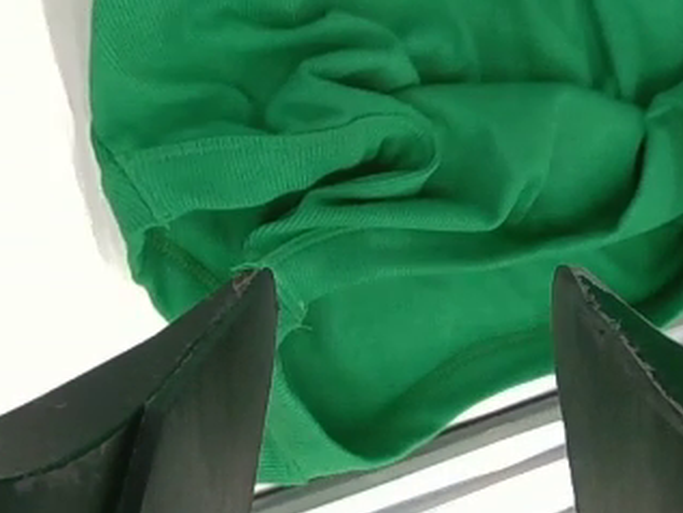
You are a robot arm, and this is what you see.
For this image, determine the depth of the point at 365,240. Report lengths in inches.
The point at 365,240 sits about 11.5 inches away.

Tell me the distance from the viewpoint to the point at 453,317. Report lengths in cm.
33.2 centimetres.

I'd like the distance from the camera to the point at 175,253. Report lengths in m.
Estimated at 0.297 metres.

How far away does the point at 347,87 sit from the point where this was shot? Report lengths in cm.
About 27.5 centimetres.

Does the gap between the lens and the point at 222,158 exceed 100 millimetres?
Yes

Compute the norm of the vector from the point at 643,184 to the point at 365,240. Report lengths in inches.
Just about 4.4 inches.

